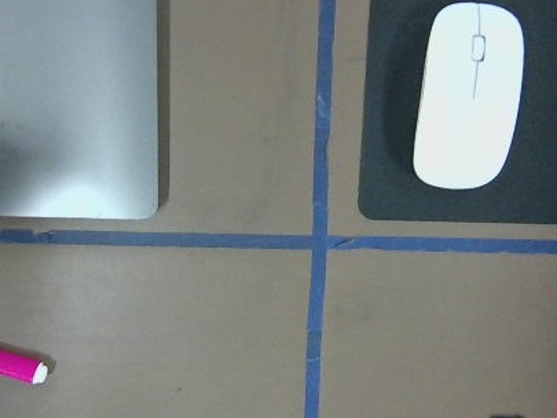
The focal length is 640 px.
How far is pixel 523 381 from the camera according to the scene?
0.454 metres

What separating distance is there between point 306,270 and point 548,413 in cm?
20.3

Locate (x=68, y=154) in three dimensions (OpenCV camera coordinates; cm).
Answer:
(-13.5, -3.5, 40.0)

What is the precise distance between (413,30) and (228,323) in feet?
0.743

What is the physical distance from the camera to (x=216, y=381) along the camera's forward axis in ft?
1.464

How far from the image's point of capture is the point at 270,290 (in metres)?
0.432

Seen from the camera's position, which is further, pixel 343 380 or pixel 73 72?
pixel 343 380

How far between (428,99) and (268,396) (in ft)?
0.754

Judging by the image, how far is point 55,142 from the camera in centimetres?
39.8

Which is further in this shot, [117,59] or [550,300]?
[550,300]

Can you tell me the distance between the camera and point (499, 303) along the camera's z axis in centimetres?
44.0

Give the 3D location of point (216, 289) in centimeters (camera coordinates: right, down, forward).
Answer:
(-4.2, 5.5, 43.1)

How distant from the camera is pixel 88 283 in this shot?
0.426 m

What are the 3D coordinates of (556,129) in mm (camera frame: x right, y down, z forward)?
(177, -51, 415)

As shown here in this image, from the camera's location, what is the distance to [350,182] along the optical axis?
1.368ft

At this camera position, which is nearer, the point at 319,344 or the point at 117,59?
the point at 117,59

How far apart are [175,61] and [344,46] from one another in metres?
0.106

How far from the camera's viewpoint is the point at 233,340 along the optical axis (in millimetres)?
439

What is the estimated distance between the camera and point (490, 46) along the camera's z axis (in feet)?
1.246

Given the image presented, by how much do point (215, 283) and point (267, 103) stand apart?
0.126 m

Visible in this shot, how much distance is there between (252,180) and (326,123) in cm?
6.1
